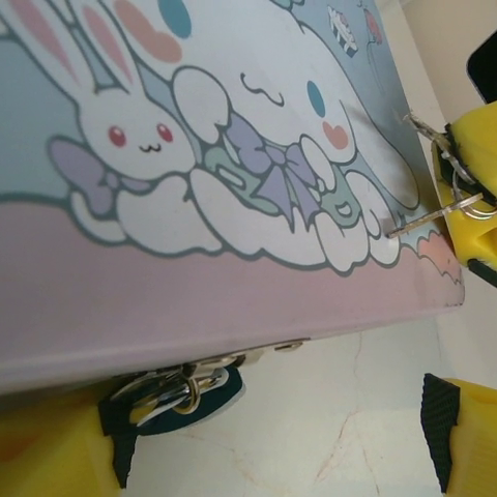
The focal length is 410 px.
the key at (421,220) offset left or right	Right 3 centimetres
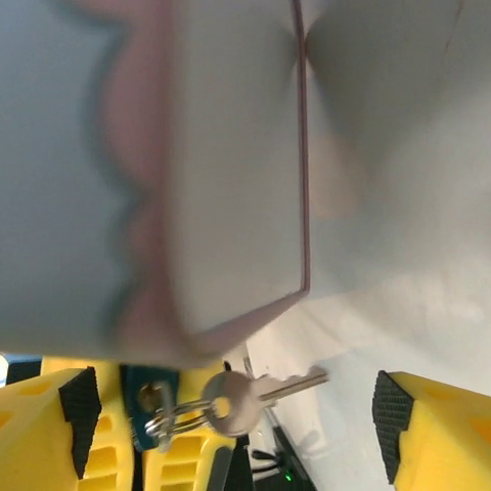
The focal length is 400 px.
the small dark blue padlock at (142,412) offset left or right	Left 2 centimetres
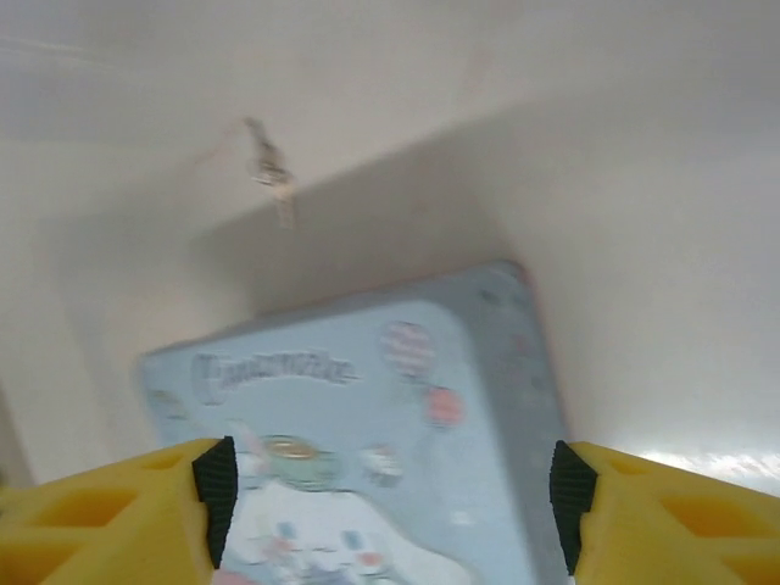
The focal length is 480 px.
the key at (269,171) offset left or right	Left 7 centimetres
